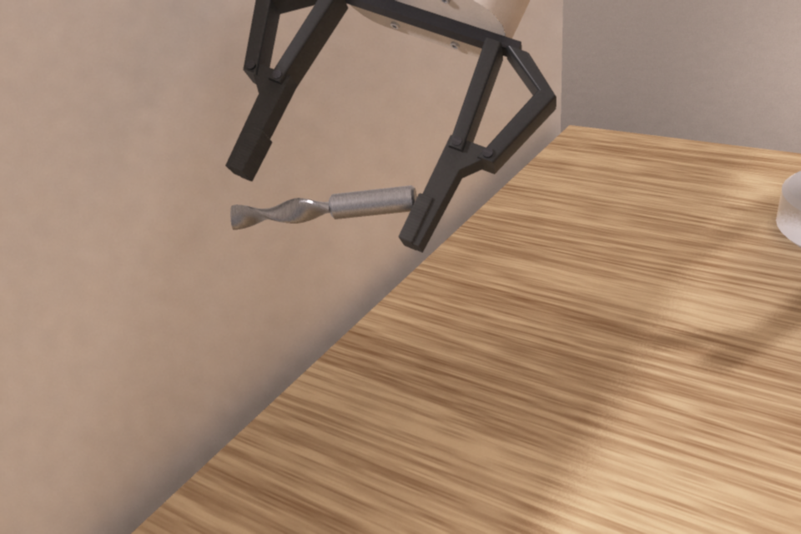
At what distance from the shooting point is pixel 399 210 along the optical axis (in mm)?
348

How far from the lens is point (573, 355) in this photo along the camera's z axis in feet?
1.635

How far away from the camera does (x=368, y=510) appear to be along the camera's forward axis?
0.404 meters

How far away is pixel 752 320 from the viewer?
1.685 ft

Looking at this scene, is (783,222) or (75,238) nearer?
(75,238)

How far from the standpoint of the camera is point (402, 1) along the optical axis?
0.370 m

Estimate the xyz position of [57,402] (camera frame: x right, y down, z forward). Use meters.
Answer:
(-0.163, 0.064, 0.366)

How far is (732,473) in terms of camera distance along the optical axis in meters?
0.403

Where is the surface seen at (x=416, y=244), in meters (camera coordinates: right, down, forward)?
(0.007, -0.010, 0.339)

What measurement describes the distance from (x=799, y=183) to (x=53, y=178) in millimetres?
532

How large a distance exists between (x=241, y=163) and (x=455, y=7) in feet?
0.402

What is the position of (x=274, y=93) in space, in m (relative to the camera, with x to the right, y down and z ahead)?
(-0.060, -0.083, 0.370)

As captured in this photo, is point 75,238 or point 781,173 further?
point 781,173

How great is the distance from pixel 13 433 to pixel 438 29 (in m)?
0.271

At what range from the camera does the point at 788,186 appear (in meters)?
0.598

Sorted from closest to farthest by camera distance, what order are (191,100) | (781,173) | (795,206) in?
(191,100), (795,206), (781,173)

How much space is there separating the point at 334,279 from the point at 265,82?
0.197 meters

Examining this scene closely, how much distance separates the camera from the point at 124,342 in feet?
1.290

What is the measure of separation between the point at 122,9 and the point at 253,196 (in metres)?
0.133

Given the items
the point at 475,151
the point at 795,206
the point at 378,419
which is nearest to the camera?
the point at 475,151

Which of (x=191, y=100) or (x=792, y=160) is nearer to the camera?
(x=191, y=100)

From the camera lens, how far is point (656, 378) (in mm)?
473

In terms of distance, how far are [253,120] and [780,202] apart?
437 millimetres
